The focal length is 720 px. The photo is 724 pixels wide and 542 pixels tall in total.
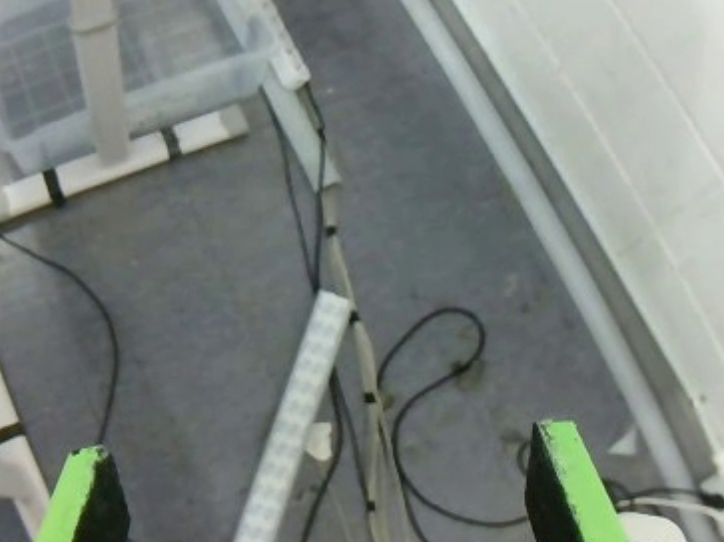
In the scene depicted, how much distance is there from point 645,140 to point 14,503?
120.2cm

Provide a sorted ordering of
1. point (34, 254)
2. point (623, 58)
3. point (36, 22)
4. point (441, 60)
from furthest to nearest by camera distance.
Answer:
1. point (441, 60)
2. point (36, 22)
3. point (34, 254)
4. point (623, 58)

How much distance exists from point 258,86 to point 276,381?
555mm

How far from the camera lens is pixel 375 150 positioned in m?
1.39

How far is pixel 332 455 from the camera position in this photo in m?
1.19

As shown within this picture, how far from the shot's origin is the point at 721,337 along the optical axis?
1137 mm

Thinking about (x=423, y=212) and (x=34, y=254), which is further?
(x=423, y=212)

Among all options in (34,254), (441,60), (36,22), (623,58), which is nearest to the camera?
(623,58)

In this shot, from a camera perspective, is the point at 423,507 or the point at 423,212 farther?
the point at 423,212

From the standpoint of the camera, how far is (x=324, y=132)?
4.490ft

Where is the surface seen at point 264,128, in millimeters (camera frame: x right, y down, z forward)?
(-185, -271, 1355)

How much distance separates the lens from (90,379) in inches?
45.17

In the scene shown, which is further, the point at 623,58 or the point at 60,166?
the point at 60,166

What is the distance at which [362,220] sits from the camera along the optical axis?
4.381ft

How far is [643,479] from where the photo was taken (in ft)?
4.22

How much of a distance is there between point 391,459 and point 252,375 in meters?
0.28

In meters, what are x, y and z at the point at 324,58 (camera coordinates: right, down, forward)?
(-0.077, -0.430, 1.429)

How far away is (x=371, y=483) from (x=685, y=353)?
0.61 m

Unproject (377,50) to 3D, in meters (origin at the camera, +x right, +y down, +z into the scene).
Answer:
(0.033, -0.457, 1.463)

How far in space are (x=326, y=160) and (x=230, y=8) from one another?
0.36 meters

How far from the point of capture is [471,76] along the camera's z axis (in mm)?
1459

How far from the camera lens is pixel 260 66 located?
1.29m

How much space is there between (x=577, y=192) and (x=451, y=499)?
0.62 metres
